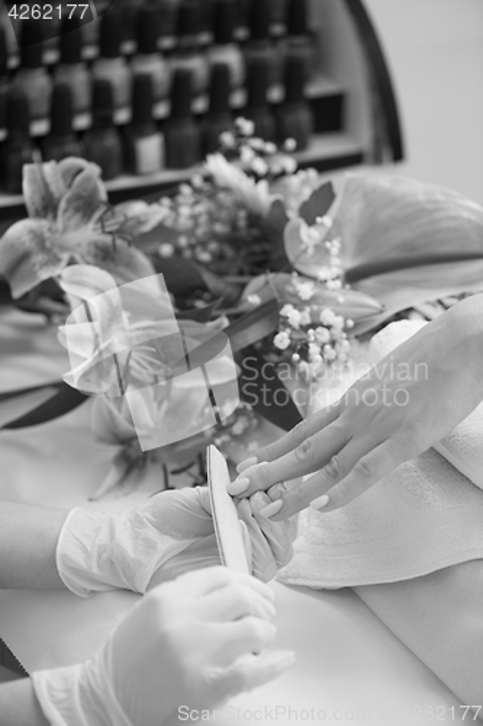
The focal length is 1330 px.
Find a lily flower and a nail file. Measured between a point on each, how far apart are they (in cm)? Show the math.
Lily flower: at (144, 360), depth ≈ 86.2 cm
Nail file: at (225, 514), depth ≈ 74.8 cm
Offset in the image plane ≈ 10.2 cm
Depth offset = 86.2 − 74.8 = 11.4 cm
Straight-line distance = √(offset in the image plane² + depth offset²) = √(10.2² + 11.4²) = 15.3 cm
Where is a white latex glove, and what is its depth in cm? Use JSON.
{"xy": [158, 542], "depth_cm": 79.2}
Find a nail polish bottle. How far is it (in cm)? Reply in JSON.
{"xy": [144, 131], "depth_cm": 117.4}
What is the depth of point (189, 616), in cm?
69.0
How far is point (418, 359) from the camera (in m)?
0.803
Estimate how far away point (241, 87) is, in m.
1.240
